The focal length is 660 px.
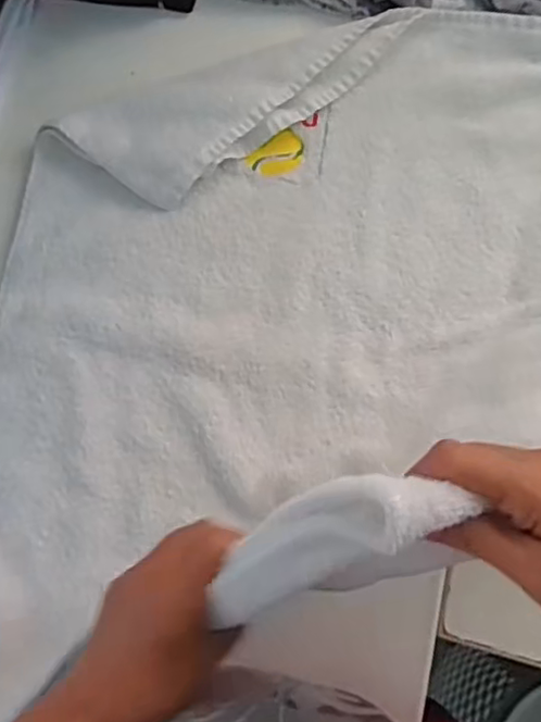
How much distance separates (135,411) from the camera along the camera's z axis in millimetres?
563

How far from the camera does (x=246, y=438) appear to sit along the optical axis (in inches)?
21.97

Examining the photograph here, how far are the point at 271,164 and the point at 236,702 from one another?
1.367 feet

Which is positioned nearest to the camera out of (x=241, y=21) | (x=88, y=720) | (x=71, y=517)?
(x=88, y=720)

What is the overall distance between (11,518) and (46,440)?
0.211 feet

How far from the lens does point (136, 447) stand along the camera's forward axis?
0.561 m

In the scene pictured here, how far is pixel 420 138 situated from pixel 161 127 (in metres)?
0.239

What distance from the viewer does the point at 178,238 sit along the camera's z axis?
1.912 ft

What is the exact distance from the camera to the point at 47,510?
552mm

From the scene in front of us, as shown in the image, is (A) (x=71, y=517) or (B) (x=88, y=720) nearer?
(B) (x=88, y=720)

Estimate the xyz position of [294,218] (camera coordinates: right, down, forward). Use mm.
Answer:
(22, -131, 587)

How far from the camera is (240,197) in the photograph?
23.17 inches

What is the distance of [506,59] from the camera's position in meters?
0.600

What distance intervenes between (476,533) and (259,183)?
389 millimetres

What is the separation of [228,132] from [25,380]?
0.280 metres

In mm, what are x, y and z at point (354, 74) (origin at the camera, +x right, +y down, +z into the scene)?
(80, -272, 599)

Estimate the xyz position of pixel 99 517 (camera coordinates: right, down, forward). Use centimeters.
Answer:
(-13.9, 12.1, 55.4)

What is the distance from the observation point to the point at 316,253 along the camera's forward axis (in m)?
0.581

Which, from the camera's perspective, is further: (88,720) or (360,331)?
(360,331)

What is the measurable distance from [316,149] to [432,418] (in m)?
0.265

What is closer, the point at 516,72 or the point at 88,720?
the point at 88,720

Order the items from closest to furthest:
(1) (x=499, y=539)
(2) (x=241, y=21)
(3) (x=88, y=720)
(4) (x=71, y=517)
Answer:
(1) (x=499, y=539), (3) (x=88, y=720), (4) (x=71, y=517), (2) (x=241, y=21)

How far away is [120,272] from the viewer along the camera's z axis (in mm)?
578
